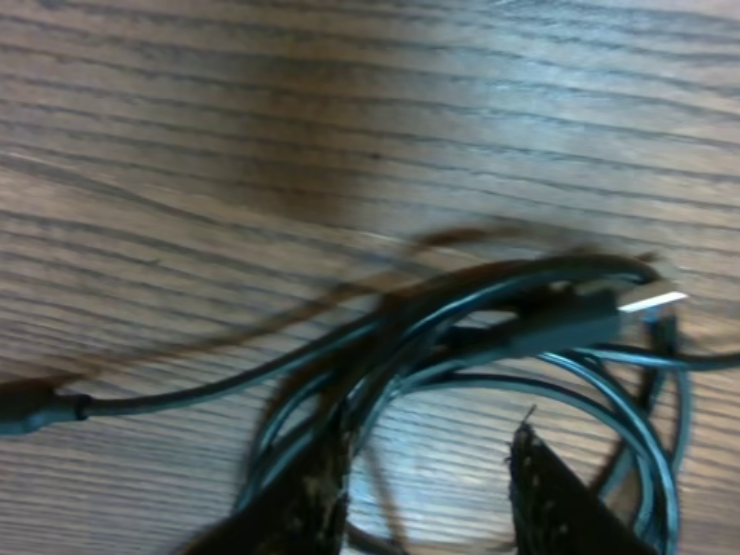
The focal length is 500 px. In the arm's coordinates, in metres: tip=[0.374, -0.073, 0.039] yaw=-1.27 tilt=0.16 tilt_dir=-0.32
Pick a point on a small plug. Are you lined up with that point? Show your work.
Small plug: at (6, 409)
Going straight down, the gripper lands at: (421, 364)
Offset right in the picture ≈ -0.105 m
Offset up in the picture ≈ -0.010 m
Picture right, in the arm's axes = (cos(yaw), sin(yaw)) = (cos(-1.27), sin(-1.27)) = (0.296, -0.955)
Picture up, in the arm's axes = (-sin(yaw), cos(yaw)) = (0.955, 0.296)
Move = offset right × picture right + offset up × picture up = -0.105 × (0.296, -0.955) + (-0.010) × (0.955, 0.296) = (-0.041, 0.097) m
Goal = tip + move = (0.374, -0.073) + (-0.041, 0.097) = (0.333, 0.024) m
Distance to move = √((-0.041)² + 0.097²) = 0.105 m
Lined up (within 0.02 m)? 0.105 ≥ 0.02, so no
